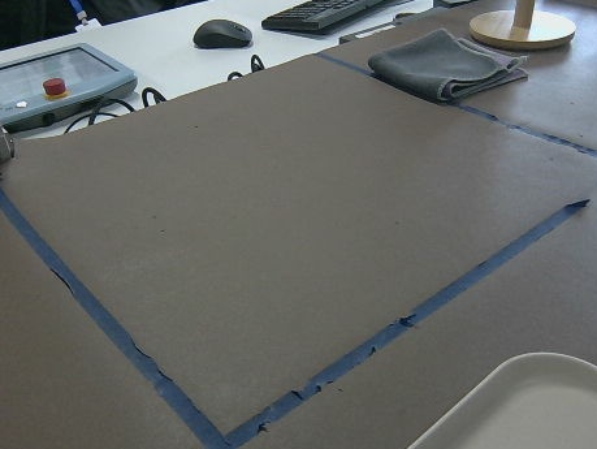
Is the point at (334, 145) further away from the camera than the point at (406, 359)? -> yes
I want the one farther from the camera, the point at (197, 33) or the point at (357, 233). -> the point at (197, 33)
In this picture, how far from the camera is the point at (125, 294)? Roughly is fine. -> 15 inches
